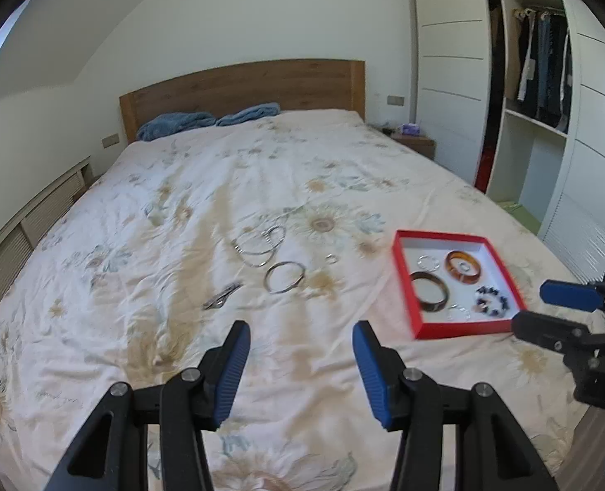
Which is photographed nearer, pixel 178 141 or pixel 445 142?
pixel 178 141

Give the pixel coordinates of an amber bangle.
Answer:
[465, 266]

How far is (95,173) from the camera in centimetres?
159.4

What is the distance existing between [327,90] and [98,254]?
179.5 centimetres

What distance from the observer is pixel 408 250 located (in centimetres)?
44.3

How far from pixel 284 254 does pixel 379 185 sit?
382mm

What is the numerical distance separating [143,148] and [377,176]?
1298 mm

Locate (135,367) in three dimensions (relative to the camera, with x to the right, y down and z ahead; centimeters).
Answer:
(-22.3, 15.8, 25.5)

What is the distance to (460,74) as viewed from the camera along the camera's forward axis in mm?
1193

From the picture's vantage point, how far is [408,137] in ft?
5.56

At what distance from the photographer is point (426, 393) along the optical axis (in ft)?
0.20

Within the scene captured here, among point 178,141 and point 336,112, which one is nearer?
point 178,141

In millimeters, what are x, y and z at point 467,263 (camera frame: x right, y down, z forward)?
(315, 30, 411)

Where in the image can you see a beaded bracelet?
(491, 302)

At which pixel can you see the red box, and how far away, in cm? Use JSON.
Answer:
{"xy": [405, 287], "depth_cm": 35.5}

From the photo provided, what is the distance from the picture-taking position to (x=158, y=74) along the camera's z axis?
51.74 inches

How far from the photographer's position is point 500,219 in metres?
0.50

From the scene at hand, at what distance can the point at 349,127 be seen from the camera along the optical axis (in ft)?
4.41

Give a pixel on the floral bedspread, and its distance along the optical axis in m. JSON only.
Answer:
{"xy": [206, 196], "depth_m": 0.622}

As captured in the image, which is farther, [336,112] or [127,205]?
[336,112]

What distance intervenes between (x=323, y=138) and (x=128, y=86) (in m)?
1.57

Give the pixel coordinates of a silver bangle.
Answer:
(285, 277)

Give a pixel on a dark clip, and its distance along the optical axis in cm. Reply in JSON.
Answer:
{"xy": [222, 295], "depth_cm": 38.2}
